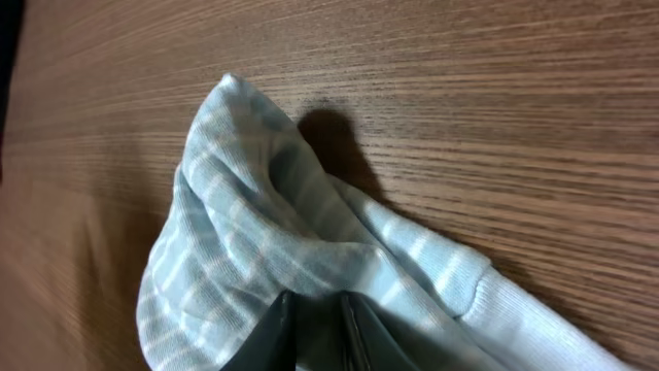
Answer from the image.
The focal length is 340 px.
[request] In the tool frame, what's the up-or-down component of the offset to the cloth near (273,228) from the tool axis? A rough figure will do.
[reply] I'd say 2 cm up.
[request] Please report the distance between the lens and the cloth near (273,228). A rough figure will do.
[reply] 9 cm from the camera.
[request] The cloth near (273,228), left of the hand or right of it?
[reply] Should be left.
